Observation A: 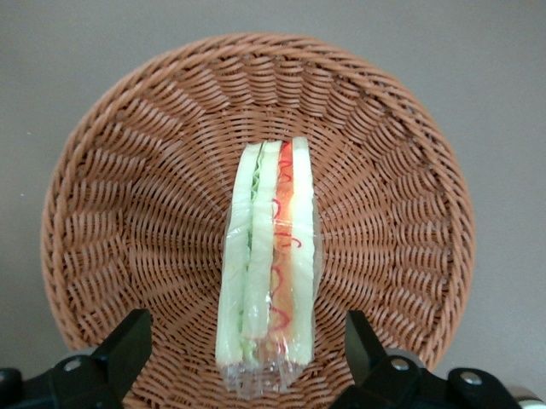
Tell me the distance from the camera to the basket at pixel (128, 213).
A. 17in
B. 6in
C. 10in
C
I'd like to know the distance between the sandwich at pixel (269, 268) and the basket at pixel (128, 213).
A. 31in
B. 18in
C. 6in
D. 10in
C
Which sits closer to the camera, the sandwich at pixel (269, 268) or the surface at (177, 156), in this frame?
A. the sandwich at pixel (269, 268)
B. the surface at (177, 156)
A
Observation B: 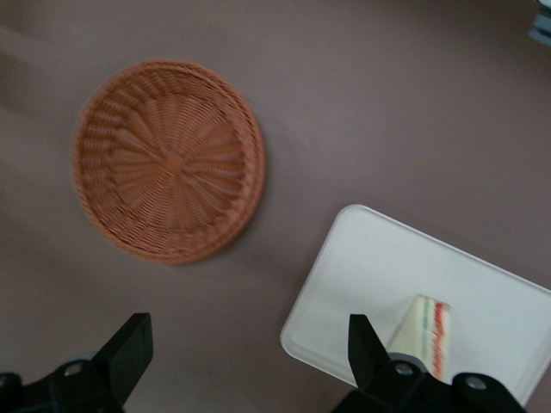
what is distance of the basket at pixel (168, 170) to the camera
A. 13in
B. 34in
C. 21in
C
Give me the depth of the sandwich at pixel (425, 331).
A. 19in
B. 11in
A
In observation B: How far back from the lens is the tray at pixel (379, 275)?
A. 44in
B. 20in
B
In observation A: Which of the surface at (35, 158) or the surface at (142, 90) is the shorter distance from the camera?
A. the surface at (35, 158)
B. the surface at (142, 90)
B
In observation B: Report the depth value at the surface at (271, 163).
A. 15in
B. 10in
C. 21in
C
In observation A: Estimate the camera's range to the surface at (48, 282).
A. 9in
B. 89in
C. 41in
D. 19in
A
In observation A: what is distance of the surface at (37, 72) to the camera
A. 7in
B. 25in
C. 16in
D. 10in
D
